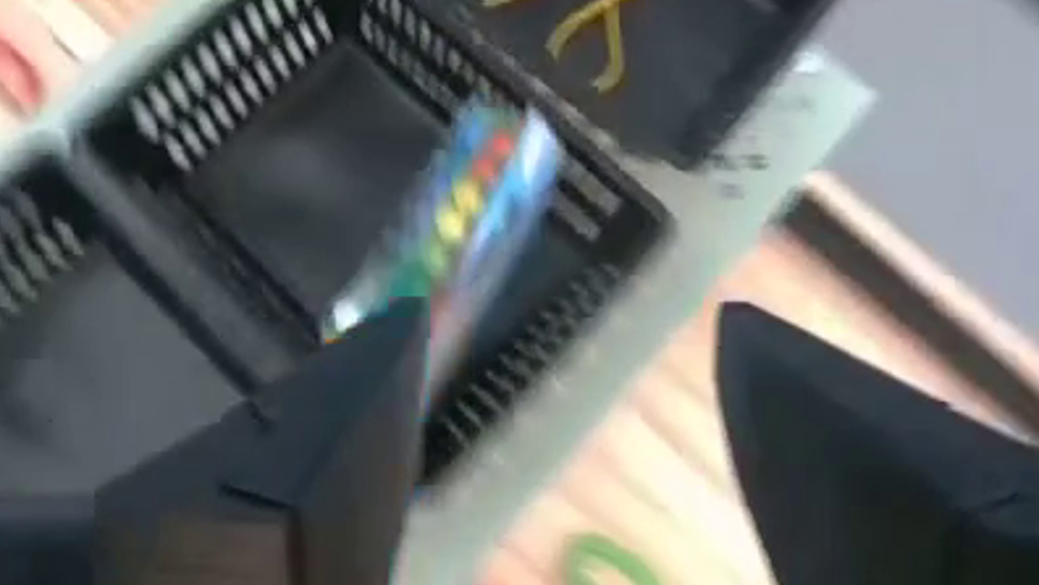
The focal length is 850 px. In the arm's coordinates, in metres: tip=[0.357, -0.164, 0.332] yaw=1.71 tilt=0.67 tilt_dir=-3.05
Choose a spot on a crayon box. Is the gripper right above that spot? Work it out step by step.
Crayon box: pixel (460, 221)
Where the gripper would land: (518, 405)
Offset right in the picture: about -0.019 m
Offset up in the picture: about 0.038 m
Picture right, in the arm's axes = (cos(yaw), sin(yaw)) = (cos(1.71), sin(1.71)) = (-0.139, 0.990)
Picture up, in the arm's axes = (-sin(yaw), cos(yaw)) = (-0.990, -0.139)
Move = offset right * picture right + offset up * picture up = -0.019 * (-0.139, 0.990) + 0.038 * (-0.990, -0.139) = (-0.035, -0.024) m
Goal = tip + move = (0.357, -0.164) + (-0.035, -0.024) = (0.322, -0.188) m
Length of the move = sqrt((-0.035)^2 + (-0.024)^2) = 0.042 m
Lined up (within 0.02 m)? 0.042 >= 0.02, so no
